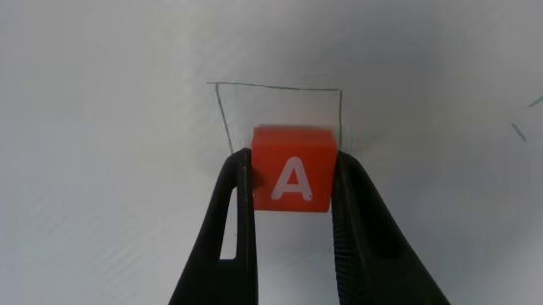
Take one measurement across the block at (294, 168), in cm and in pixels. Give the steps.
True size ≈ 2.9 cm
Edges: (252, 167), (333, 170)
Apparent size = sqrt((333 - 252)^2 + (170 - 167)^2) = 81 px
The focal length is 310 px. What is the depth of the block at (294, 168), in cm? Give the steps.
Distance = focal length * true size / apparent size = 310 * 2.9 / 81 = 11.1 cm
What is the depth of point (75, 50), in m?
0.121
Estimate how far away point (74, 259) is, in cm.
16.3
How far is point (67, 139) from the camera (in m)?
0.136
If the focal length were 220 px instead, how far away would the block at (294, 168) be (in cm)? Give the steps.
Distance = focal length * true size / apparent size = 220 * 2.9 / 81 = 7.9 cm
